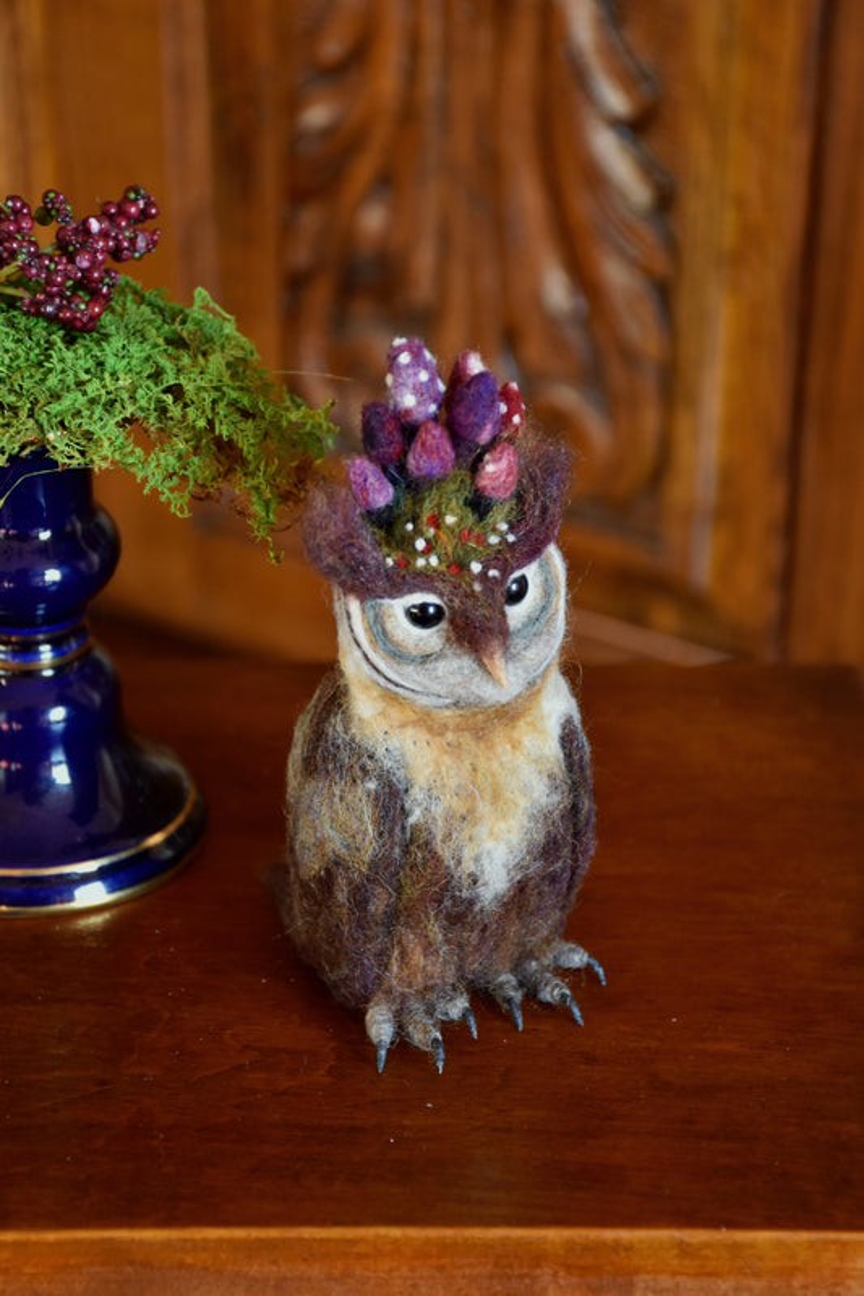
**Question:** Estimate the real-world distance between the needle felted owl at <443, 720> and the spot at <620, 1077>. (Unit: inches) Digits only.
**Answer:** 3.3

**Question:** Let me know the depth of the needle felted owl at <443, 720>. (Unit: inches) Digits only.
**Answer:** 17.5

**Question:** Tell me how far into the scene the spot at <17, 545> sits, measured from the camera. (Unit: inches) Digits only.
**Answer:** 19.5

